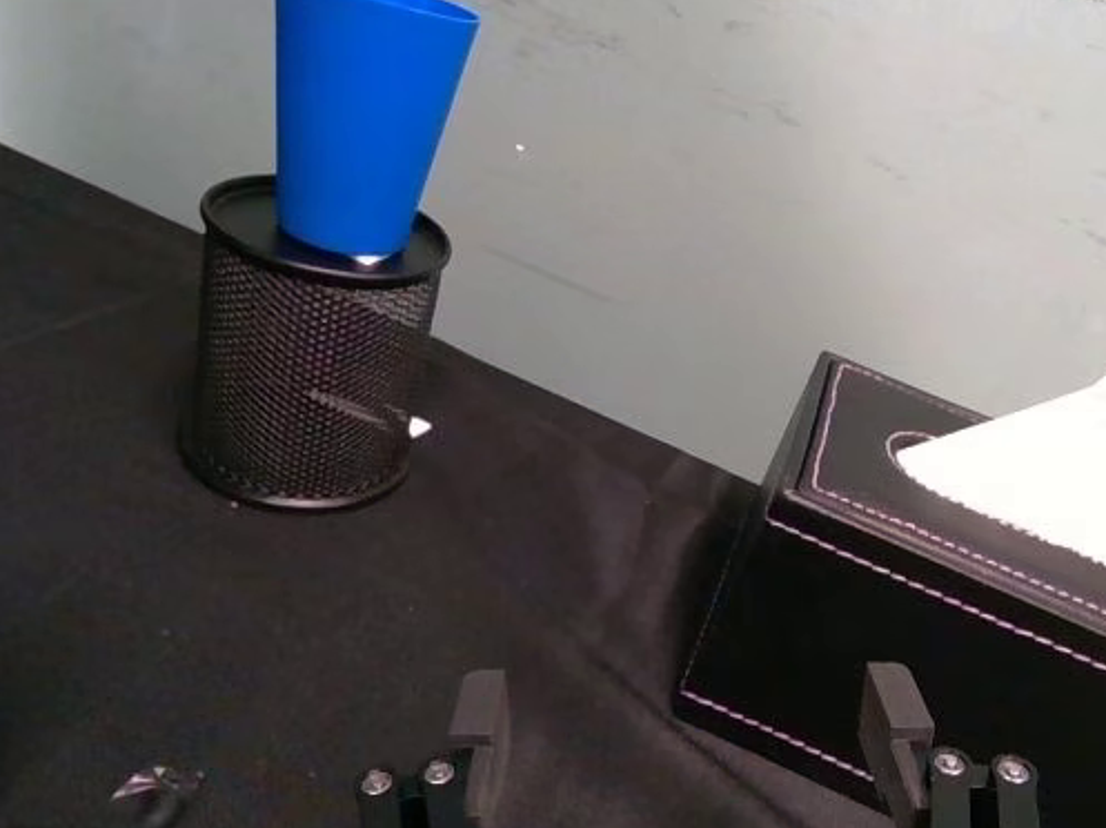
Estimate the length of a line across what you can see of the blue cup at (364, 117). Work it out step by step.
Physical span ≈ 5.1 cm
Opposite edges: (277, 89), (438, 141)
Span in pixels = √((438 - 277)² + (141 - 89)²) = 169 px
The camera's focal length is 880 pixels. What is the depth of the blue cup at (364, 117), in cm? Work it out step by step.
Depth = focal length × physical span / span in pixels = 880 × 5.1 / 169 = 26.6 cm
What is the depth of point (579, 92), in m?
0.663
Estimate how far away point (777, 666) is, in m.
0.270
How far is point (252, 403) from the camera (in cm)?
29.7
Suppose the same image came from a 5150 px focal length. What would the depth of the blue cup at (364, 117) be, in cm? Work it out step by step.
Depth = focal length × physical span / span in pixels = 5150 × 5.1 / 169 = 155.4 cm
